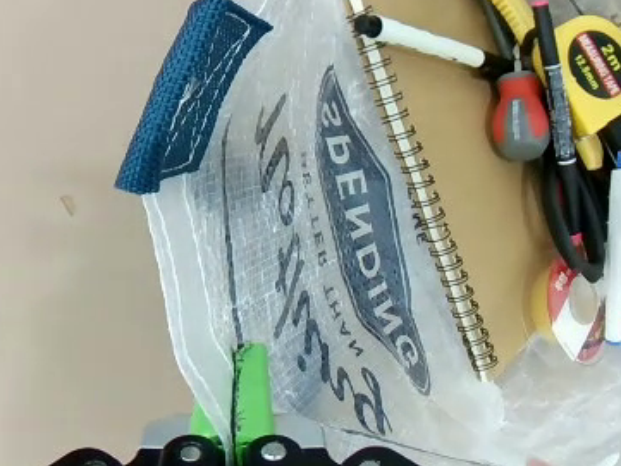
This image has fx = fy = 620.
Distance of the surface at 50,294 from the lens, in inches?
14.0 inches.

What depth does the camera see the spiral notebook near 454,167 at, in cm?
28.0 centimeters.

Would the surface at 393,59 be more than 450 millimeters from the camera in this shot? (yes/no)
No.

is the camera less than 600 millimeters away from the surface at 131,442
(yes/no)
Yes.

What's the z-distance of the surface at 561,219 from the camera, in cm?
29.3 centimeters.

